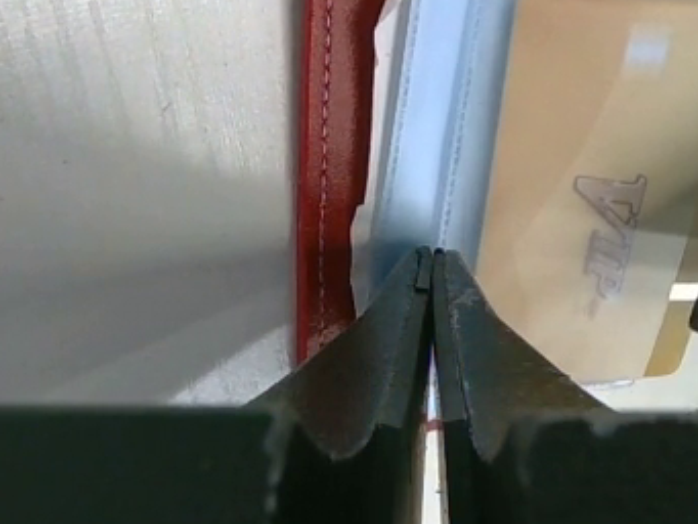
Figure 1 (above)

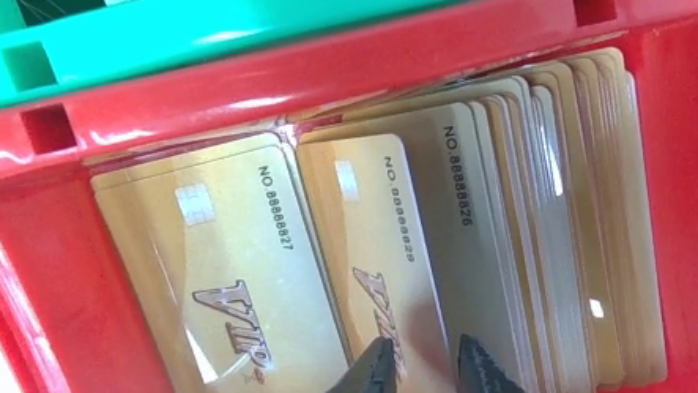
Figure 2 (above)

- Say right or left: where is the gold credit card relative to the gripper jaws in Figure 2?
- Left
